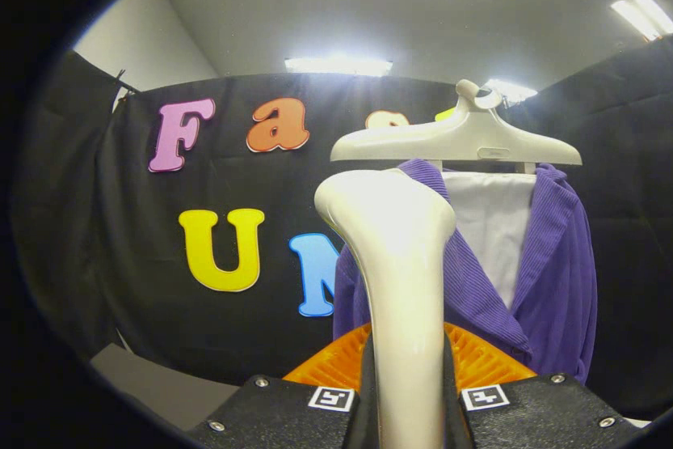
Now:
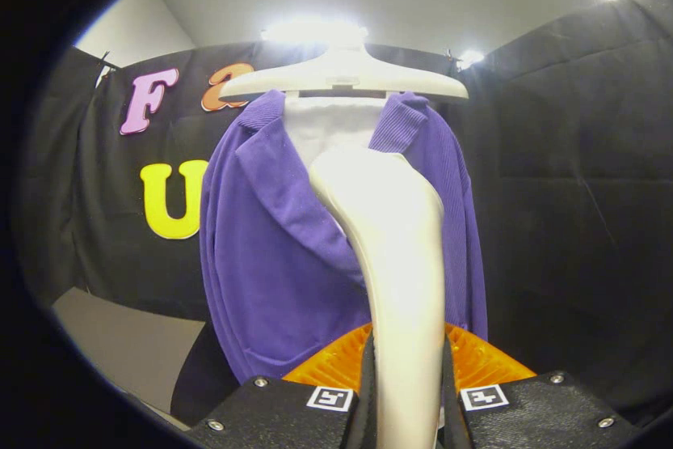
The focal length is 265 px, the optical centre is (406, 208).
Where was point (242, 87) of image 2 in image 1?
[370, 150]
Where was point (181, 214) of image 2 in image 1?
[233, 267]
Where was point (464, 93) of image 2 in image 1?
[578, 159]
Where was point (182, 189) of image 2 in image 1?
[234, 240]
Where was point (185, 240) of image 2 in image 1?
[239, 293]
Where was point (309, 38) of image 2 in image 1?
[357, 73]
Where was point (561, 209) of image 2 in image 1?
[625, 247]
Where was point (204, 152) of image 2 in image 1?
[257, 200]
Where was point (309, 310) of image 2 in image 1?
hidden
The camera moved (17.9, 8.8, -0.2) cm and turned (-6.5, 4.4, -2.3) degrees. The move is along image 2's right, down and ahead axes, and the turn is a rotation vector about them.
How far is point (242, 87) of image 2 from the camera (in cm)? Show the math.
In image 1: (370, 150)
Lens distortion: too large to triangulate
Depth by eye ≈ 29.6 cm
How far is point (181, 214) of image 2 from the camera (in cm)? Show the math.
In image 1: (233, 267)
Lens distortion: too large to triangulate
Depth by eye ≈ 67.9 cm
